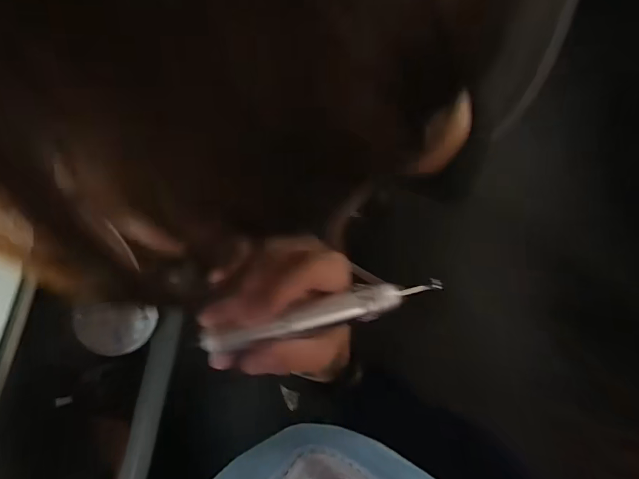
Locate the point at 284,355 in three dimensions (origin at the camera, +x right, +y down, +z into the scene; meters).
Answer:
(-0.018, 0.058, 0.210)

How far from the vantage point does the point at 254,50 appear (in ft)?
0.944

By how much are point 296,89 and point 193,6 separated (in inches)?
3.54

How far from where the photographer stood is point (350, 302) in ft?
0.775

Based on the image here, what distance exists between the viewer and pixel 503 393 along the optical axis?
112.4 cm

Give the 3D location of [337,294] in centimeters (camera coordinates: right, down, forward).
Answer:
(0.9, 3.0, 23.5)

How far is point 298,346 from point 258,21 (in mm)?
220

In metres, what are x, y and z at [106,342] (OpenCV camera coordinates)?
(-0.218, 0.105, 0.412)

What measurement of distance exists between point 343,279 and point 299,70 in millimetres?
162

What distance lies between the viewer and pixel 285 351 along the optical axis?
0.211 metres

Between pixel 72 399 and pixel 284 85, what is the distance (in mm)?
359

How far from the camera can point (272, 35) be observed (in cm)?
28.8

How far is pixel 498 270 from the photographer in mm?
1339

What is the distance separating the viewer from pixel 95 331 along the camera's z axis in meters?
0.408

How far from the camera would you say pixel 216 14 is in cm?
27.1

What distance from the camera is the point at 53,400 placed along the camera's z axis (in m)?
0.387
